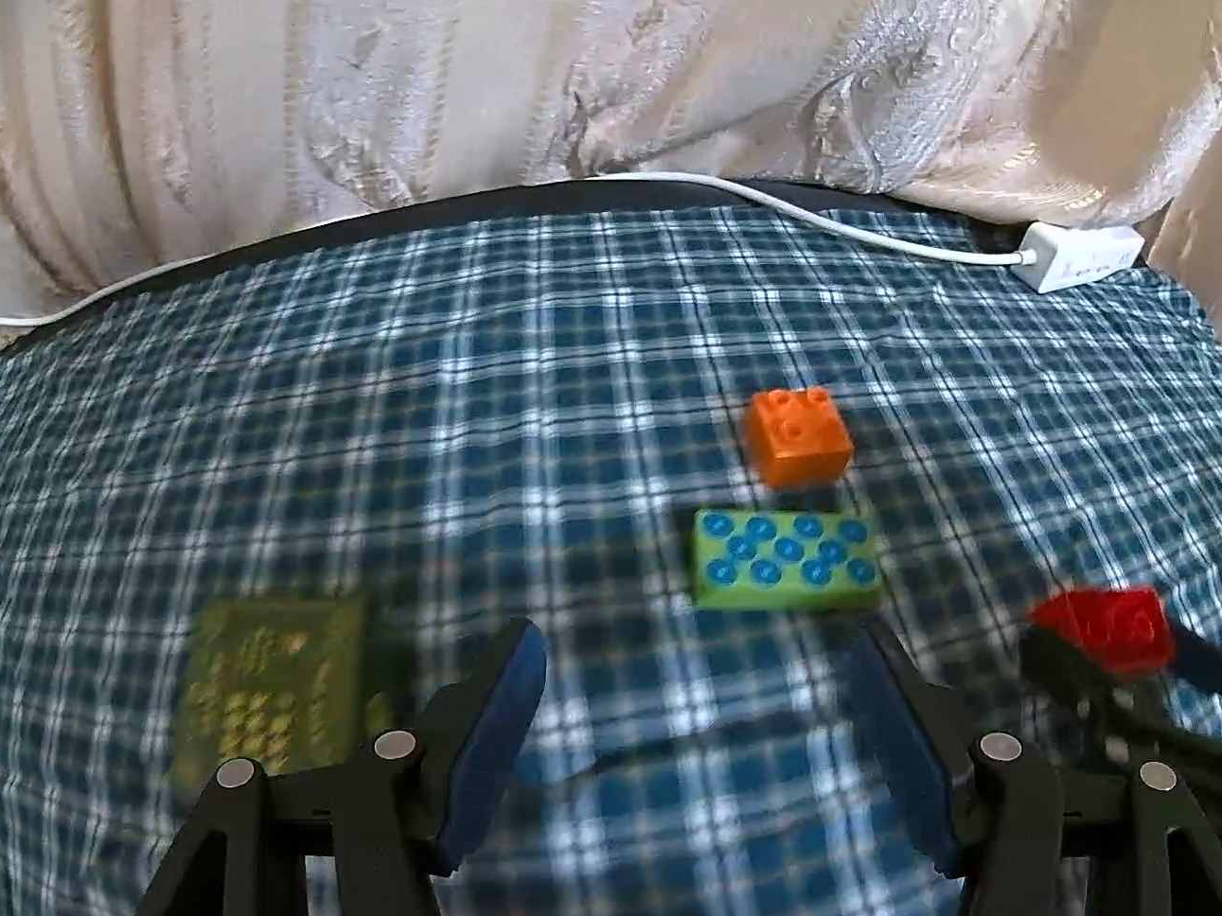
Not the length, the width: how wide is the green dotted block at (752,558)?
Somewhere near 1.3 inches.
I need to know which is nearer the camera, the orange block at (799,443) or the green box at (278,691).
The green box, I think.
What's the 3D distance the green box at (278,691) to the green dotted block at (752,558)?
The distance is about 5.7 inches.
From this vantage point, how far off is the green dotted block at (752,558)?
7.1 inches.
